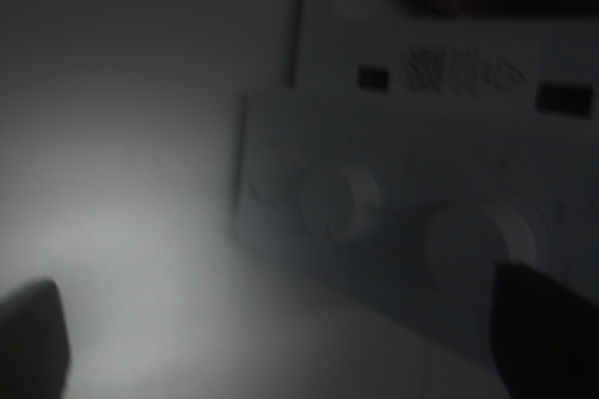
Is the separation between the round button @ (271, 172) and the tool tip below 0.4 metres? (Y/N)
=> Y
